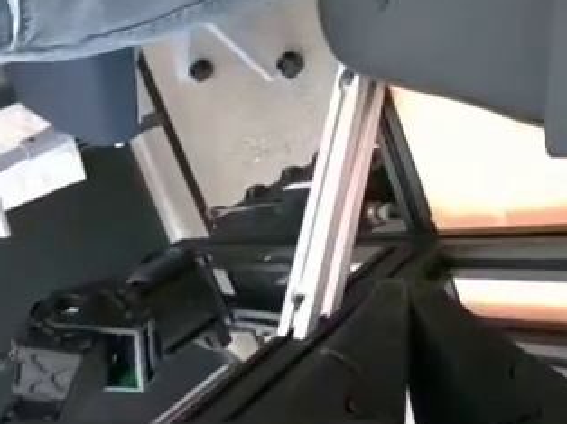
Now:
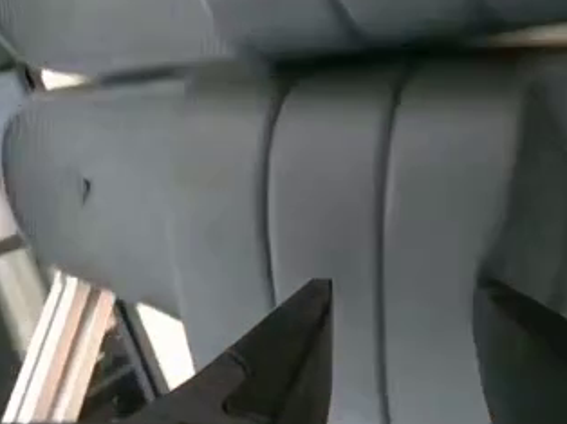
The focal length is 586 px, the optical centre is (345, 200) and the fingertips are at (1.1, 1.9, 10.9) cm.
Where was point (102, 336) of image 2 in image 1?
[372, 136]
